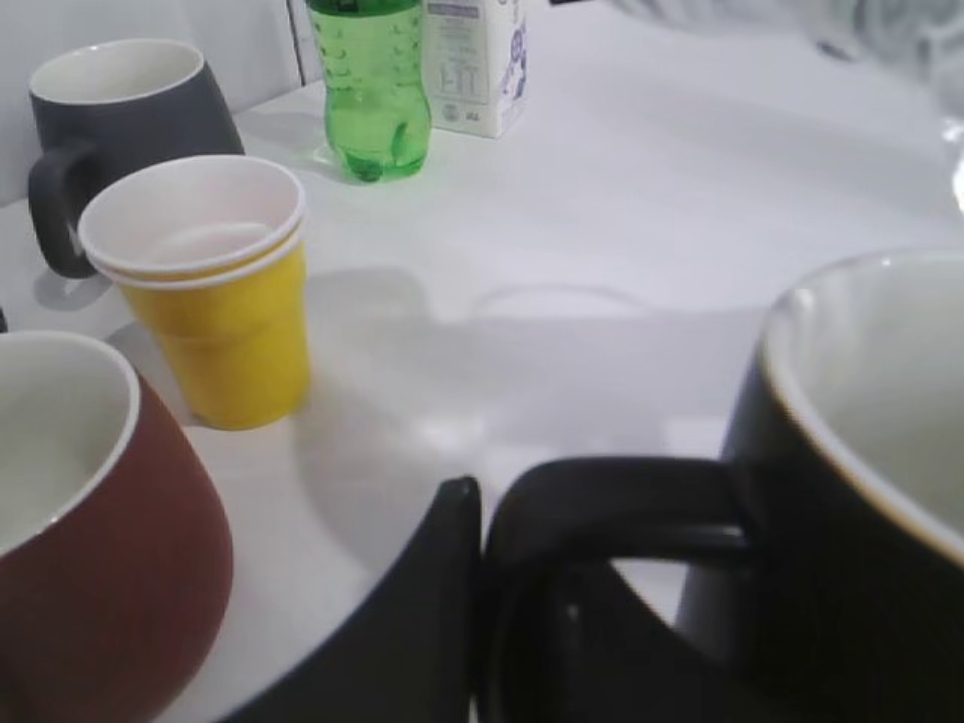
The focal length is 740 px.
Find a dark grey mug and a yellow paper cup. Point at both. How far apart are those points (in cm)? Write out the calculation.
Dark grey mug: at (112, 128), depth: about 32.0 cm
Yellow paper cup: at (211, 292), depth: about 23.0 cm
Offset in the image plane: about 10.6 cm
Depth offset = 32.0 - 23.0 = 9.0 cm
Straight-line distance = sqrt(offset in the image plane^2 + depth offset^2) = sqrt(10.6^2 + 9.0^2) = 13.9 cm
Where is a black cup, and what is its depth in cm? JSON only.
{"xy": [857, 497], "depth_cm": 7.1}
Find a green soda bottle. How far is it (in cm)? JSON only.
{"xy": [369, 82], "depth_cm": 38.9}
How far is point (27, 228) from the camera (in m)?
0.395
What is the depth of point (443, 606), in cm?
8.1
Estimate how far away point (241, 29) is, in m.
0.495
